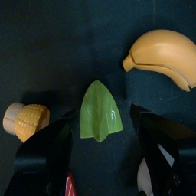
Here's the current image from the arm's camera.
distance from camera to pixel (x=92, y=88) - 6 inches
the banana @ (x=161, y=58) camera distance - 5 inches
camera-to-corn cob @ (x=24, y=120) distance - 5 inches
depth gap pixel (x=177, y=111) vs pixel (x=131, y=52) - 2 inches
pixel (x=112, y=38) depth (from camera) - 6 inches
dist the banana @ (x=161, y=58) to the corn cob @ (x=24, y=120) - 6 inches
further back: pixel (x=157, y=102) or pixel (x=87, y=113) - pixel (x=157, y=102)
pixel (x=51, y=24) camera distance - 5 inches
